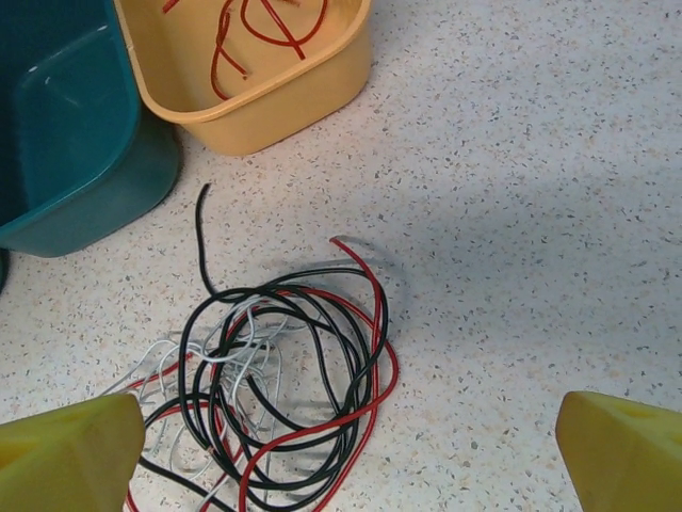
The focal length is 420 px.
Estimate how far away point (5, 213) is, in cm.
32.7
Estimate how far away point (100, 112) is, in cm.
36.2
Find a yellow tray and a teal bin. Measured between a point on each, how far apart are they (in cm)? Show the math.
Yellow tray: pixel (288, 93), depth ≈ 25.4 cm
Teal bin: pixel (88, 160), depth ≈ 34.7 cm
Offset across the image ≈ 18.0 cm
Depth offset = 34.7 − 25.4 = 9.3 cm
Straight-line distance = √(offset across the image² + depth offset²) = √(18.0² + 9.3²) = 20.3 cm
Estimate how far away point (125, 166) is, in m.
0.263
